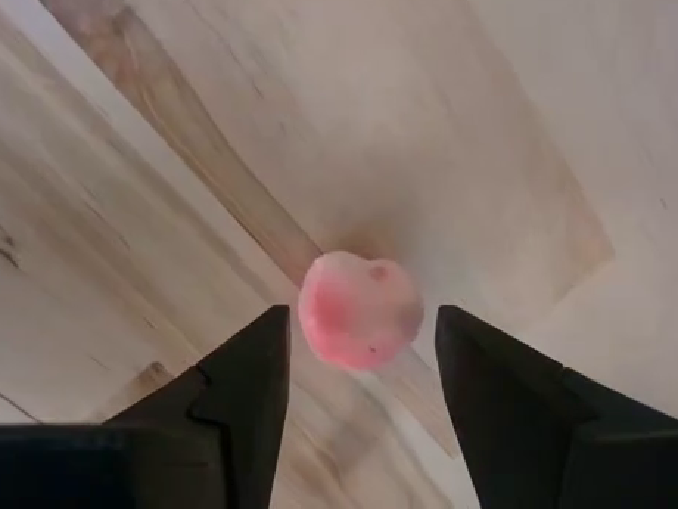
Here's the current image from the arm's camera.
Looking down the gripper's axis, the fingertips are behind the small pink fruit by 1 cm.
